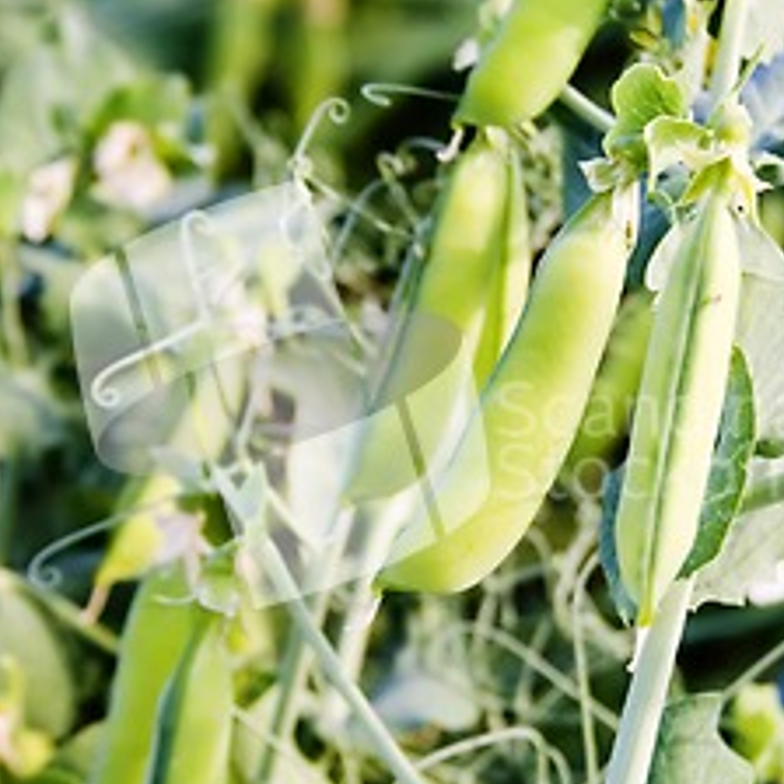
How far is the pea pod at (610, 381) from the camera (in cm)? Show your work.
Opposite edges: (642, 289), (576, 473)
True size ≈ 4.0 cm
Size in pixels = √((642 - 576)² + (473 - 289)²) = 195 px
Focal length ≈ 4740 px
Distance from the camera = focal length × true size / size in pixels = 4740 × 4.0 / 195 = 97.2 cm
